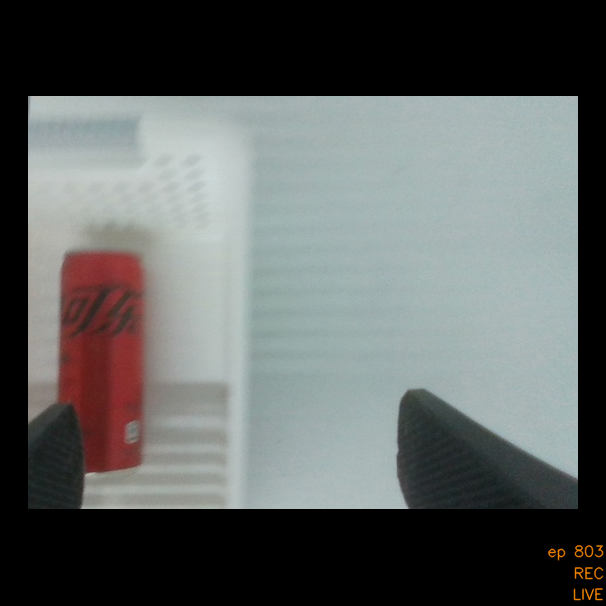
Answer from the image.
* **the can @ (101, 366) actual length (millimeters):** 126
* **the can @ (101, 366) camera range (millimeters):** 300
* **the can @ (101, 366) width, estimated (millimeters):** 49
